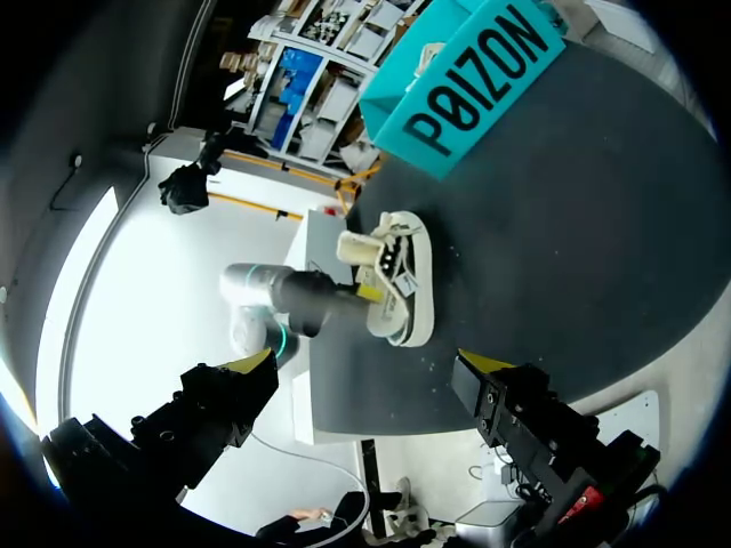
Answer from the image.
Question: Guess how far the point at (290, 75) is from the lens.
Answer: 163.7 cm.

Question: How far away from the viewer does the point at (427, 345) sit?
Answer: 37.1 cm.

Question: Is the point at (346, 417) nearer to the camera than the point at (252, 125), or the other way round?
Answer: The point at (346, 417).

